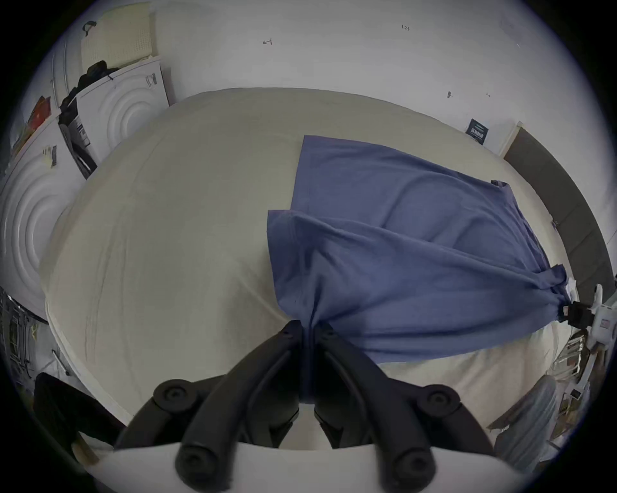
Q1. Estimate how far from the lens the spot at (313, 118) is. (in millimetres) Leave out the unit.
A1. 370

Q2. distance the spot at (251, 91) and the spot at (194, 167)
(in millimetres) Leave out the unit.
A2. 682

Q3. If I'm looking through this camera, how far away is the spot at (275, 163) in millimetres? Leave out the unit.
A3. 250

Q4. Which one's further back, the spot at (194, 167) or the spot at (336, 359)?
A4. spot at (194, 167)

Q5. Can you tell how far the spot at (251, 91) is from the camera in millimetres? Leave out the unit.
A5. 601

